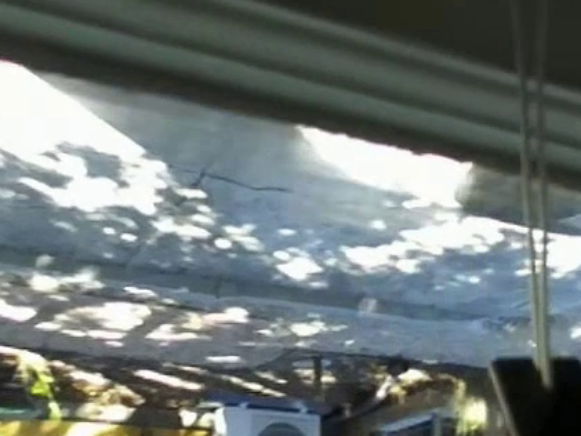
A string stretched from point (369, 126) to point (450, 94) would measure 1.9cm.
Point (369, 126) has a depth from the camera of 22.5cm.
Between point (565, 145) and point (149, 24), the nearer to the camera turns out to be point (149, 24).
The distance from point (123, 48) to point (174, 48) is 1.0cm.
